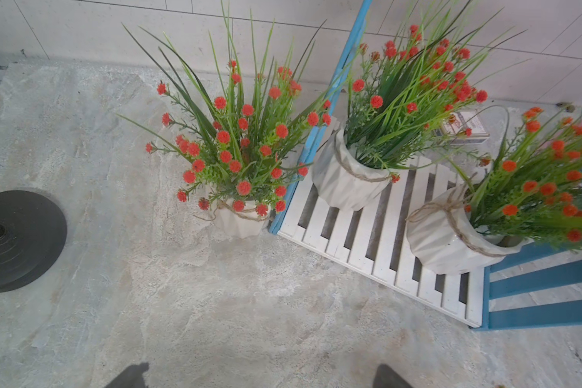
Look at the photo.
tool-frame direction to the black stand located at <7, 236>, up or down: down
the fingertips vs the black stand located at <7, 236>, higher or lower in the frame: lower
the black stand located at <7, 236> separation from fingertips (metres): 0.345
